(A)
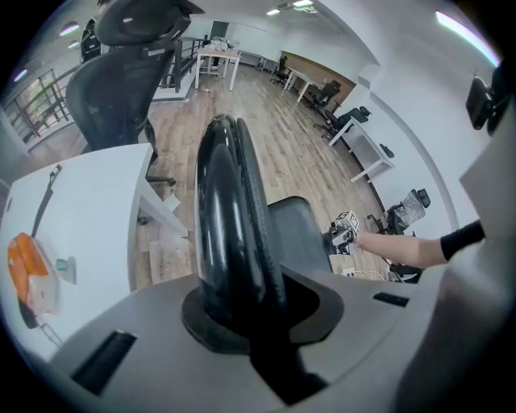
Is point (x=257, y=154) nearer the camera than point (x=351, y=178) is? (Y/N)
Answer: Y
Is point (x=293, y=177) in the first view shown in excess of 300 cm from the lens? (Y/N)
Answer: N
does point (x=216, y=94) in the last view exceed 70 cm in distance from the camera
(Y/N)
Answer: Y
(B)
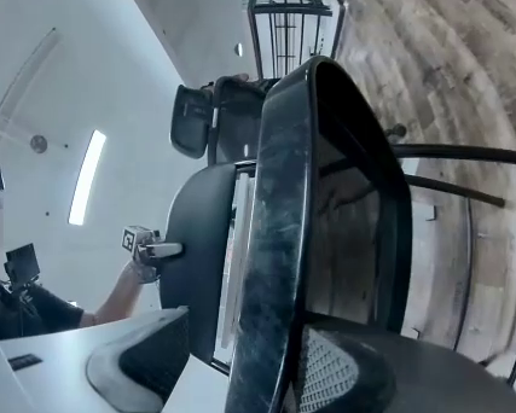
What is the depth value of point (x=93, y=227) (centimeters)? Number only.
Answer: 236
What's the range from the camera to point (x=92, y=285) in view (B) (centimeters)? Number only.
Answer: 229
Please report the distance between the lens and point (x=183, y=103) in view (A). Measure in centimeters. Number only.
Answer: 134
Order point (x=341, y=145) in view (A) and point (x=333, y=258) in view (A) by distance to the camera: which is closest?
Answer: point (x=333, y=258) in view (A)
